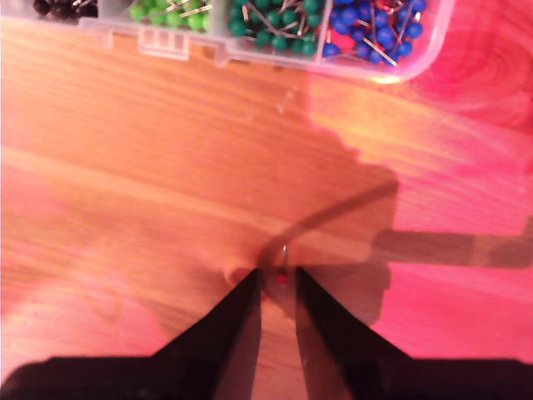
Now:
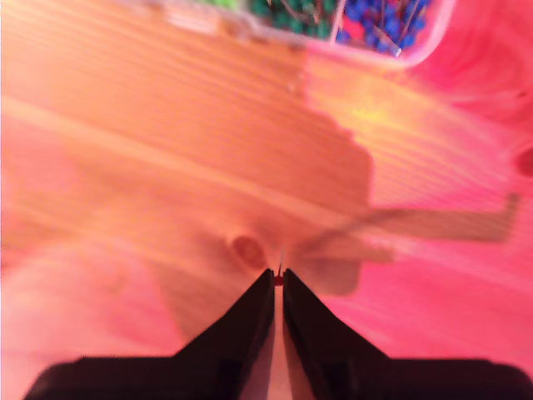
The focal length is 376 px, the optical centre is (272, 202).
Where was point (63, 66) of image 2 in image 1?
[37, 103]
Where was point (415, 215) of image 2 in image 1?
[426, 235]
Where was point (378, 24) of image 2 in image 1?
[369, 35]
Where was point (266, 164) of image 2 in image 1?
[260, 191]
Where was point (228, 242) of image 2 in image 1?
[226, 275]
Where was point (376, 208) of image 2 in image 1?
[386, 231]
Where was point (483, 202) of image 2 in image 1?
[501, 217]
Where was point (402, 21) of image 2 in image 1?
[395, 30]
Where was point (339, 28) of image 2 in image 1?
[326, 43]
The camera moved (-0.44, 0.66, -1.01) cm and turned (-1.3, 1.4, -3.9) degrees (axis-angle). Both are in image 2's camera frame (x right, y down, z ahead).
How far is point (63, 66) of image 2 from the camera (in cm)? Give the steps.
Same point in image 1: (37, 103)
Lens distortion: small
Corrected for the turn = (37, 103) rotated by (1.3, -1.4, 3.9) degrees = (30, 76)
Parallax in x = 30 - 63 = -33 px
Pixels from centre = 30 - 272 = -242 px
Depth = (focal length * move right - pixels from centre * move ahead) / parallax = (376 * (-0.44) - (-242) * (-1.01)) / (-33) = (-165.44 - 244.42) / (-33) = -409.86 / (-33) = 12.4 cm
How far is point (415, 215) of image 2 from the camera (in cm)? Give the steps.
Same point in image 1: (426, 235)
Lens distortion: small
Corrected for the turn = (426, 235) rotated by (1.3, -1.4, 3.9) degrees = (413, 236)
Parallax in y = 236 - 215 = 21 px
Pixels from centre = 236 - 202 = 34 px
Depth = (focal length * move down - pixels from centre * move ahead) / parallax = (376 * 0.66 - 34 * (-1.01)) / 21 = (248.16 - (-34.34)) / 21 = 282.5 / 21 = 13.5 cm
